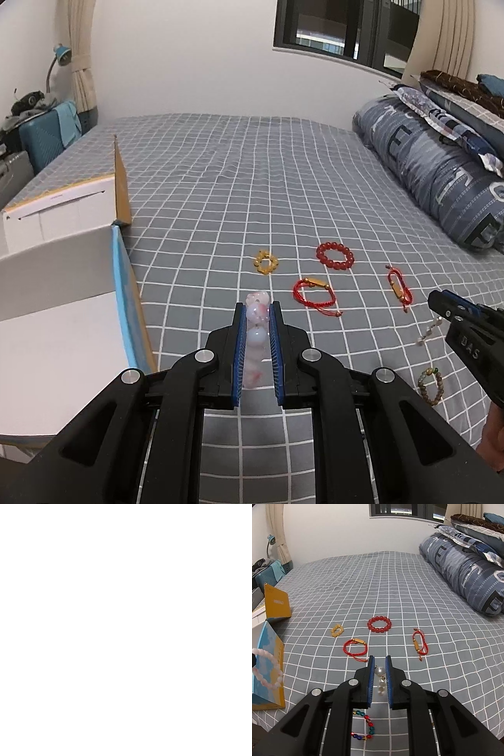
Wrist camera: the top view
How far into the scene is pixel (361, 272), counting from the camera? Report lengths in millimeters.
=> 399
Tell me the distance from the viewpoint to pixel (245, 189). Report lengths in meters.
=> 0.612
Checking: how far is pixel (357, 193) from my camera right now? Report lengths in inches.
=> 26.0
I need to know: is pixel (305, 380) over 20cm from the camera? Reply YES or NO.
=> NO
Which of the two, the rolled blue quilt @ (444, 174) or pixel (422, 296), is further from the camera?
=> rolled blue quilt @ (444, 174)
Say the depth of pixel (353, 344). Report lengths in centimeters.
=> 29.2
